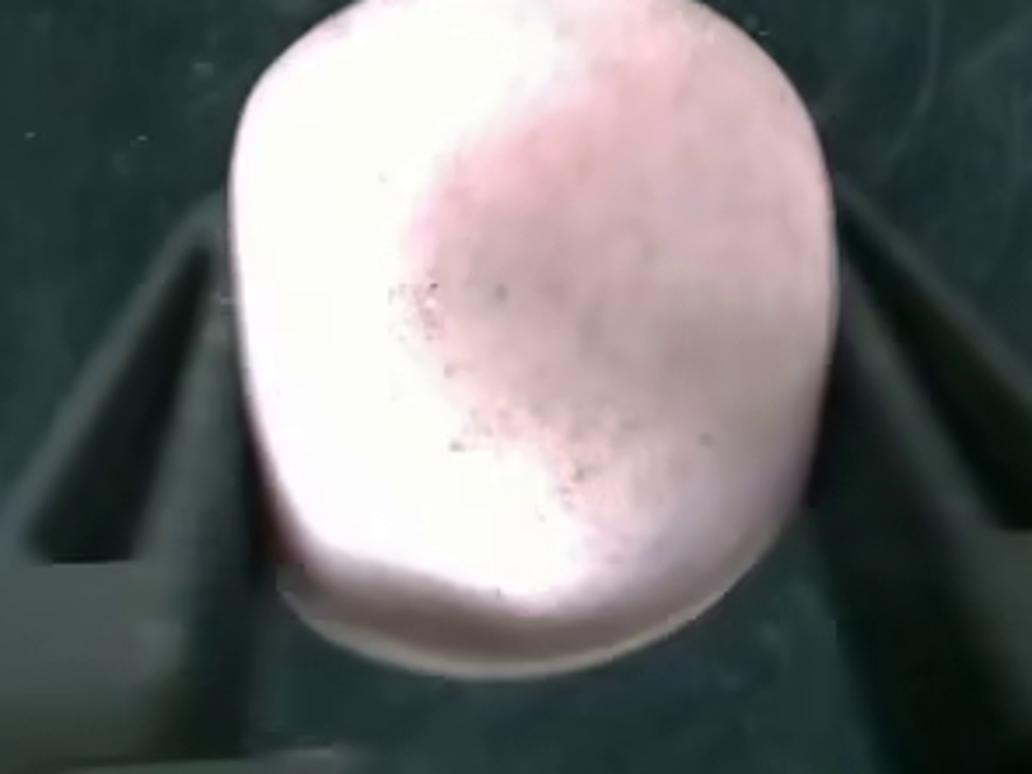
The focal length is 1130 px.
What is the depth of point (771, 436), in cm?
8.5
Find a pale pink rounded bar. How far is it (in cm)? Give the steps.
Position in the image: (533, 194)
Edges: (241, 341), (833, 287)
Size in pixels = sqrt((833 - 241)**2 + (341 - 287)**2) = 594 px
True size ~ 4.6 cm
Depth = focal length * true size / size in pixels = 1130 * 4.6 / 594 = 8.8 cm
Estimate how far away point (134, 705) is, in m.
0.067
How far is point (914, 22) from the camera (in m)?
0.166
